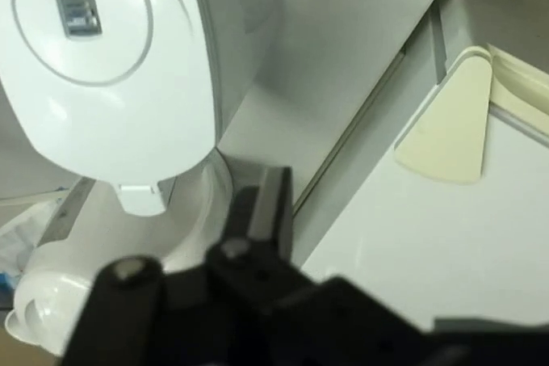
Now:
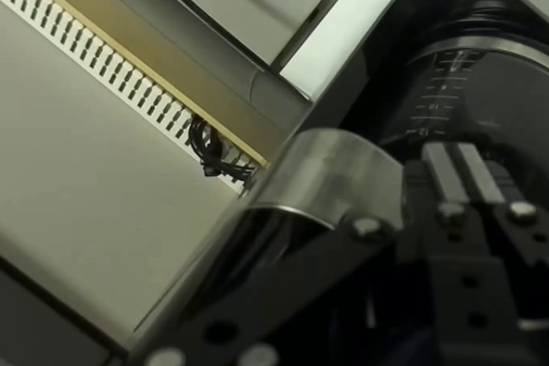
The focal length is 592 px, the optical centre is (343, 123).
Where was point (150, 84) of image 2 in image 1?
out of view
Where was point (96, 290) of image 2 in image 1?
out of view
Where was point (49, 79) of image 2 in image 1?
out of view
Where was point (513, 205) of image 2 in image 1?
on the gripper
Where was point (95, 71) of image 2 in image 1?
out of view
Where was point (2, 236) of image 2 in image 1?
out of view
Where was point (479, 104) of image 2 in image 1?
out of view
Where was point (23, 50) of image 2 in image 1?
out of view
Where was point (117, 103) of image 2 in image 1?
out of view
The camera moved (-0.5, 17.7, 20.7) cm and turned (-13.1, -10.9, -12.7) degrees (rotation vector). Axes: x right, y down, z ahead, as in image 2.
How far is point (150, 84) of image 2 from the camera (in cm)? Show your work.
In image 1: out of view, so can't triangulate
Estimated depth ≈ 63.1 cm
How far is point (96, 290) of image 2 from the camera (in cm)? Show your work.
In image 1: out of view, so can't triangulate
Estimated depth ≈ 53.3 cm
